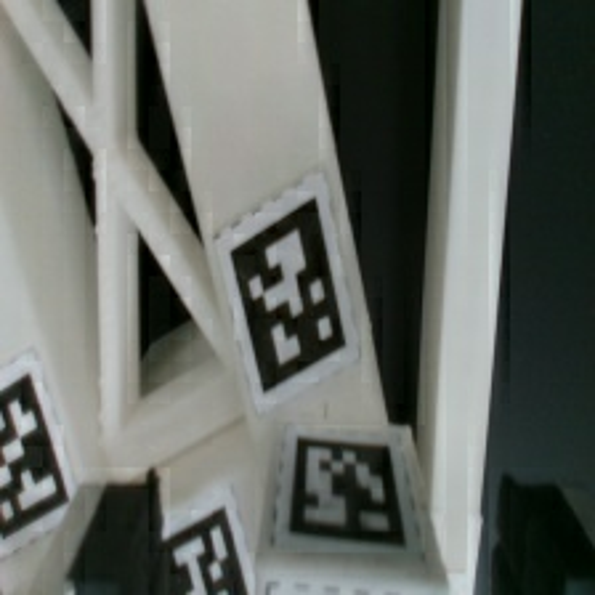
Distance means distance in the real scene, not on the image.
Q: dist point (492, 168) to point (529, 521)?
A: Approximately 10.0 centimetres.
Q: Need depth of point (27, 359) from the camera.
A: Approximately 9.9 centimetres.
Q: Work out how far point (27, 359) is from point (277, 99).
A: Approximately 6.8 centimetres.
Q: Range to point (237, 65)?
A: Approximately 8.5 centimetres.
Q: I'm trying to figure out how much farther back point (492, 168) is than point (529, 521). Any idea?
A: Approximately 8.2 centimetres.
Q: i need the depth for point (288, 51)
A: Approximately 8.4 centimetres.
